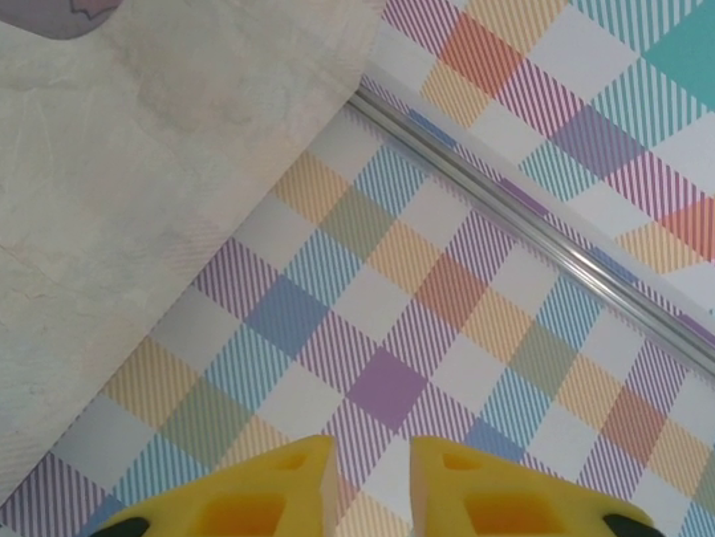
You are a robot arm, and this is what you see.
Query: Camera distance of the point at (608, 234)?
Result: Close to 75.0cm.
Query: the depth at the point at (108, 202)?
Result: I'd say 33.3cm.
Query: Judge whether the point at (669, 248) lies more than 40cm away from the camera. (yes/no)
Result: yes
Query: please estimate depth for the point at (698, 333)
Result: Roughly 81.7cm.
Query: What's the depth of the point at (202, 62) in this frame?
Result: It's about 32.2cm away.
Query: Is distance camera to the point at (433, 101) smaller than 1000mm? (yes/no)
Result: yes
